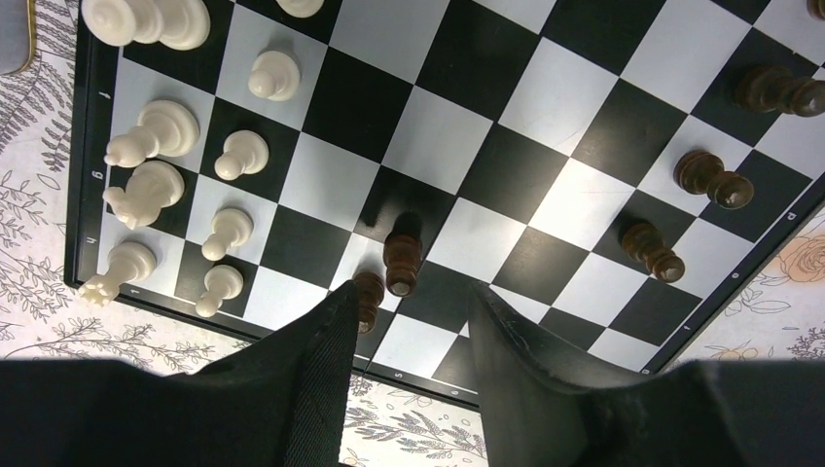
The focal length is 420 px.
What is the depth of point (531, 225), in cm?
17.2
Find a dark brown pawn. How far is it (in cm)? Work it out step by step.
Position in the image: (702, 177)
Edges: (678, 163), (752, 196)
Apparent span = √((752 - 678)² + (196 - 163)²) = 81 px
Physical span ≈ 2.7 cm
Depth = focal length · physical span / apparent span = 420 · 2.7 / 81 = 14.0 cm
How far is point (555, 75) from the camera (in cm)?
14.5
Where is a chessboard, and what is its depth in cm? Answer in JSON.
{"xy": [505, 117], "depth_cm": 15.2}
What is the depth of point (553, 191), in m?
0.17
